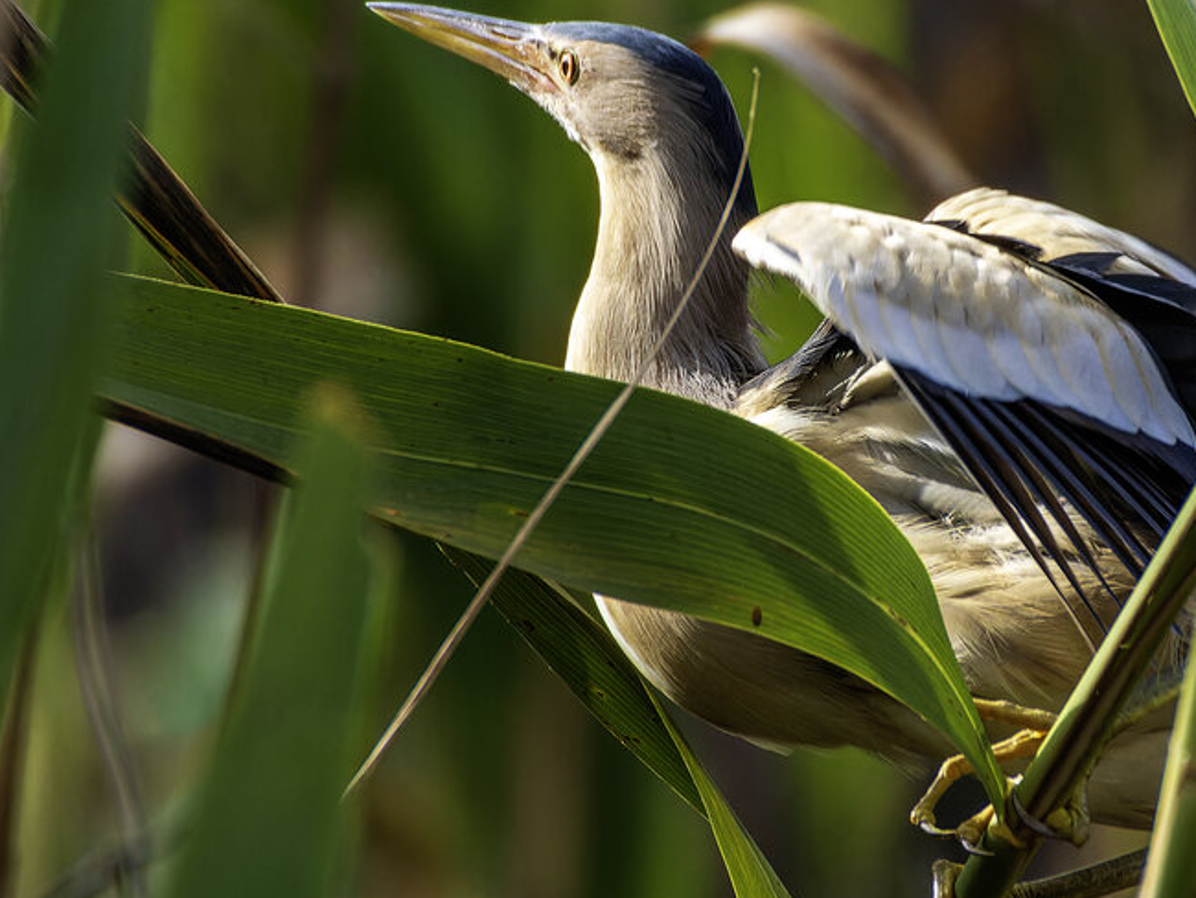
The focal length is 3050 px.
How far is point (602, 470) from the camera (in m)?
0.58
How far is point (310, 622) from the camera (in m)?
0.43
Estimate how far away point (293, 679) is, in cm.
43.4
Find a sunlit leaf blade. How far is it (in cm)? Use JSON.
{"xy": [608, 512], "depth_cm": 58.7}
